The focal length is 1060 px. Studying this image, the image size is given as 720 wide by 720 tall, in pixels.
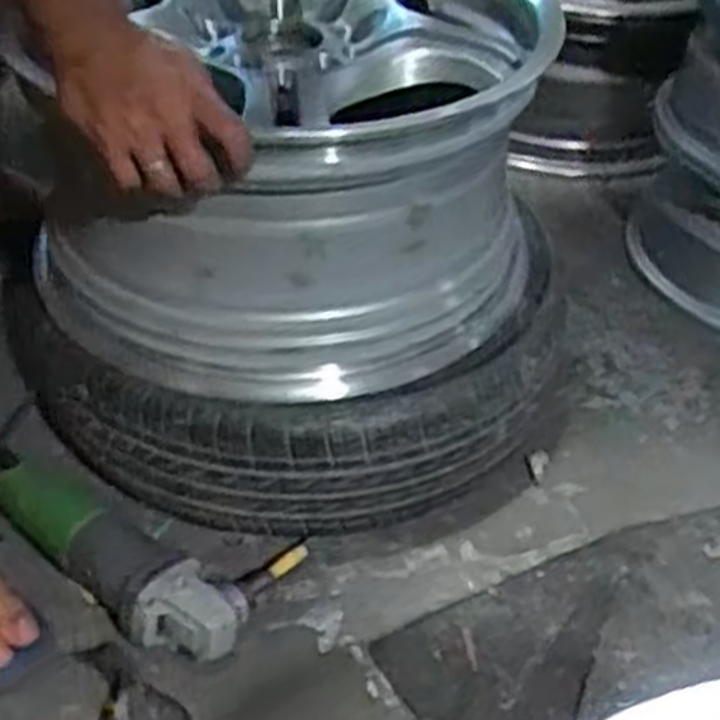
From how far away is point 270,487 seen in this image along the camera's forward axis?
883 mm

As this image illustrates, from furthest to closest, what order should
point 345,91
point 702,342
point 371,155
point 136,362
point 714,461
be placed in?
point 702,342
point 714,461
point 136,362
point 345,91
point 371,155

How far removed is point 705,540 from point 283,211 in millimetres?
488

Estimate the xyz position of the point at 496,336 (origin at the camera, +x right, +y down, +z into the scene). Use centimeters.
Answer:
(12.2, -2.1, 94.8)

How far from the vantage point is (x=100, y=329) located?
94.3 cm

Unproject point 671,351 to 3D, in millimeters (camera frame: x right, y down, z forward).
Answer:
(341, -9, 1156)

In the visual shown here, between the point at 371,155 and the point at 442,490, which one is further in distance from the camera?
the point at 442,490

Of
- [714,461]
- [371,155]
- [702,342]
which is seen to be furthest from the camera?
[702,342]

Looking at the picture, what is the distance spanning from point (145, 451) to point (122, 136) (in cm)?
31.0

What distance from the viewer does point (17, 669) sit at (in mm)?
841

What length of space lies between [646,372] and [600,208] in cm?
31.4

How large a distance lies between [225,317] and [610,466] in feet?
1.37

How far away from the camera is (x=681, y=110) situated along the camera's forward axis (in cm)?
121.9

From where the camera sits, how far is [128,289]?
2.903 feet

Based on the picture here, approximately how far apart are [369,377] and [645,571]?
0.30 metres

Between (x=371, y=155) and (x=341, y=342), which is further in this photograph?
(x=341, y=342)

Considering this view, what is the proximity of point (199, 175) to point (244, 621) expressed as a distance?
36.5 centimetres

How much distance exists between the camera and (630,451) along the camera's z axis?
3.446 feet

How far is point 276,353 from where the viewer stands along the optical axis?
0.86 m

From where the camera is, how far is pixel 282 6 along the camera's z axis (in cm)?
100.5

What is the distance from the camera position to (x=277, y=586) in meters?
0.91

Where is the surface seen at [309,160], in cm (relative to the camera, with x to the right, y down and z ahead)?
(-3.5, -14.0, 74.2)

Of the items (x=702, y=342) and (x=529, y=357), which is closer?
(x=529, y=357)
